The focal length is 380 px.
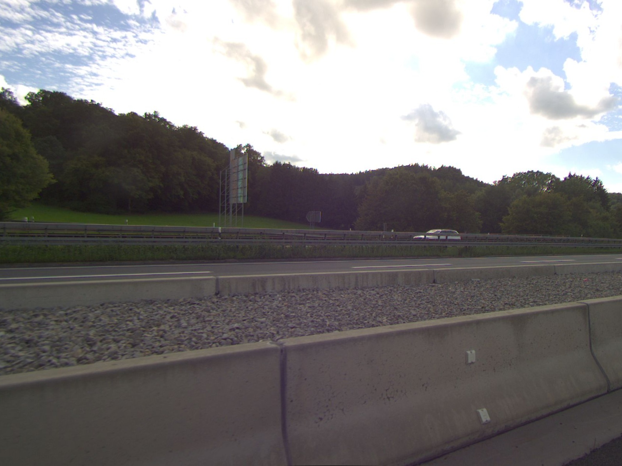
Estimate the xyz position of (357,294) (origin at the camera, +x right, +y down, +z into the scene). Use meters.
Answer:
(0.58, 0.74, 4.78)

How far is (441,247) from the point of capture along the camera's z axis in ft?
87.3

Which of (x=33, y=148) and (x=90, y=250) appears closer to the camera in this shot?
(x=90, y=250)

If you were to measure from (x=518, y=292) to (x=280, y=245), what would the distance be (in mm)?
16089

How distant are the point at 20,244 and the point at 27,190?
24.6 m

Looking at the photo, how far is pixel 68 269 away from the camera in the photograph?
12.9 metres

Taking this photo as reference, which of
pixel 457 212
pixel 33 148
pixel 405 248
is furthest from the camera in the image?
pixel 457 212

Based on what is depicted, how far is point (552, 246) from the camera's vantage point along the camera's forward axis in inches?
1296

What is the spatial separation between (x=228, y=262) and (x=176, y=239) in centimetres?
364

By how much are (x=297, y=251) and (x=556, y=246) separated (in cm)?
2558

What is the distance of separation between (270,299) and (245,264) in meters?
11.8

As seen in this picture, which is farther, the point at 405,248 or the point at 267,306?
the point at 405,248

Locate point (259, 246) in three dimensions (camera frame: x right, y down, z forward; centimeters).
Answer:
(-267, 65, 2000)

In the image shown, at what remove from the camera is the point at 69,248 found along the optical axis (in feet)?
53.7

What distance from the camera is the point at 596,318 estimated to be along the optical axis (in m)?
3.99

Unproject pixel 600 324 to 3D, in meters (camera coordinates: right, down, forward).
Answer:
(3.19, 0.96, 4.02)

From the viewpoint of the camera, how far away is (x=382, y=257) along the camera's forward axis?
21.5 metres

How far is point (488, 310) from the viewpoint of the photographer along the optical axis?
13.9 feet

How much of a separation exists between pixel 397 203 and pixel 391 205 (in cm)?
336

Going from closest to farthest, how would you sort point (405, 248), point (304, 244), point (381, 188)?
point (304, 244) → point (405, 248) → point (381, 188)

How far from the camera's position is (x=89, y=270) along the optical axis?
12.4 meters

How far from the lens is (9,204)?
110 ft

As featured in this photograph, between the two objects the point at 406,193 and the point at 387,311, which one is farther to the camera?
the point at 406,193
